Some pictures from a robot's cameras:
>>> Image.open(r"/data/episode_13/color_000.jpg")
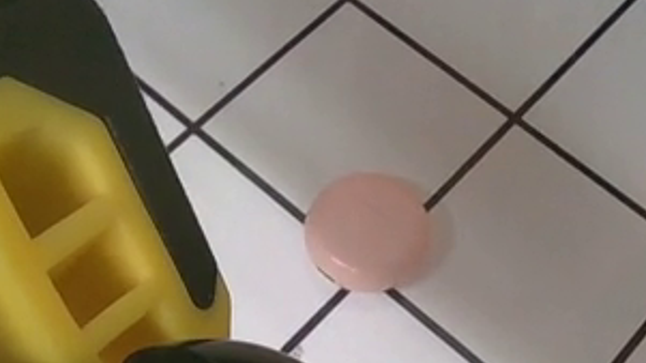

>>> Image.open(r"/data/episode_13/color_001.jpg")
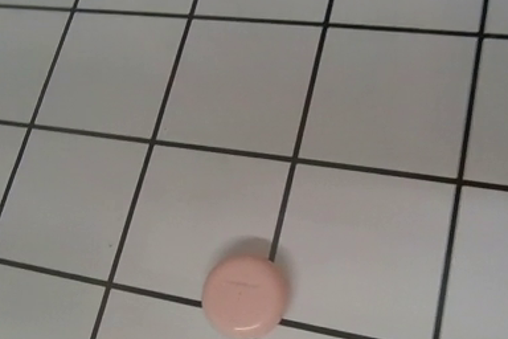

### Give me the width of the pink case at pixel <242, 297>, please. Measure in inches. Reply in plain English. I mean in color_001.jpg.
I'd say 1.9 in.

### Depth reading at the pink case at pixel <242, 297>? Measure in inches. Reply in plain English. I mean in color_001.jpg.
I'd say 11.5 in.

